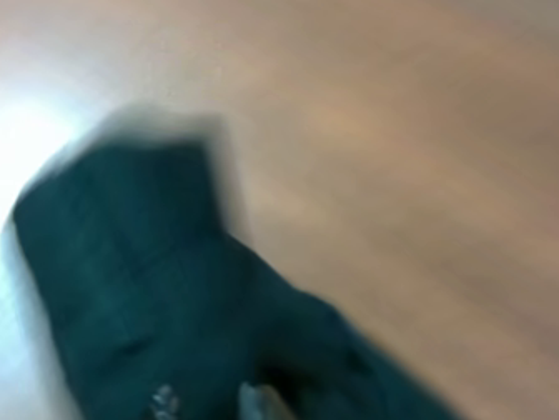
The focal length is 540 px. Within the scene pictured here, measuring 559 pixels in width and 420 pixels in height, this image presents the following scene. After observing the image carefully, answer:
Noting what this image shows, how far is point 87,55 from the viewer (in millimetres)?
442

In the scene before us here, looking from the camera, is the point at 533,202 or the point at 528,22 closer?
the point at 533,202

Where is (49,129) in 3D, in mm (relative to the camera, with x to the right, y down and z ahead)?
(-179, -63, 404)

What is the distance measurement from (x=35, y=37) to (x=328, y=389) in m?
0.375

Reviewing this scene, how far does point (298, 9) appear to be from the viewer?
1.571 feet

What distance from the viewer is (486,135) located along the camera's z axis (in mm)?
423

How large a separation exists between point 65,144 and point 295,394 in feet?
0.817

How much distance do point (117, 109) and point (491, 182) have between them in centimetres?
28.5

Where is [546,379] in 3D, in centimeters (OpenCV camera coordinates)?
(15.8, 10.1, 33.8)

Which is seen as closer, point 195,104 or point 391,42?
point 195,104

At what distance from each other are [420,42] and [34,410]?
40.2 cm

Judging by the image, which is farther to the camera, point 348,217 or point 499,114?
point 499,114

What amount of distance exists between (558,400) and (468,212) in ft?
0.421

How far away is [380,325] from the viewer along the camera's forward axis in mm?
346

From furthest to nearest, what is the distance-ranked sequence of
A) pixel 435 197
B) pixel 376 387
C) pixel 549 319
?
pixel 435 197 → pixel 549 319 → pixel 376 387

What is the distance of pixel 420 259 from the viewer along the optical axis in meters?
0.370

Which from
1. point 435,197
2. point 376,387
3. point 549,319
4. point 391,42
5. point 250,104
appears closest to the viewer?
point 376,387

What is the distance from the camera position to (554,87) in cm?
44.9

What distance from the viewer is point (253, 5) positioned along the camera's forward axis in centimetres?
47.9

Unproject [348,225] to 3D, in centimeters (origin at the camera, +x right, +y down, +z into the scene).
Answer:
(4.6, 1.1, 37.9)

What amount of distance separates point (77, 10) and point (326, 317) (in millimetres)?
348

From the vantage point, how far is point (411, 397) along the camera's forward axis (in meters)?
0.317

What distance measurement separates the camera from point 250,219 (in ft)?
1.235
